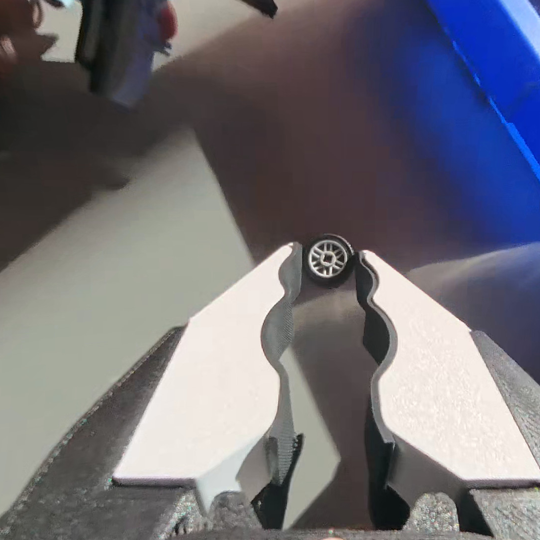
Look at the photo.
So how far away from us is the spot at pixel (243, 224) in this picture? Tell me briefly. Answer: The depth of the spot at pixel (243, 224) is 18.2 centimetres.
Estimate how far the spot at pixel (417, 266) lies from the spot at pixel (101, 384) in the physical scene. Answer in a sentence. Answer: A straight line from the spot at pixel (101, 384) to the spot at pixel (417, 266) would be 13.9 centimetres long.
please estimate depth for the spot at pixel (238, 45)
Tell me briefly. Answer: The spot at pixel (238, 45) sits 21.0 centimetres from the camera.
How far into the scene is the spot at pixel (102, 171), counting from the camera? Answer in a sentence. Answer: The spot at pixel (102, 171) appears at a camera distance of 19.2 centimetres.
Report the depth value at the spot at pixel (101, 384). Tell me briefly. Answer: The depth of the spot at pixel (101, 384) is 16.5 centimetres.
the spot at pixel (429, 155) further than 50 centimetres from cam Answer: No
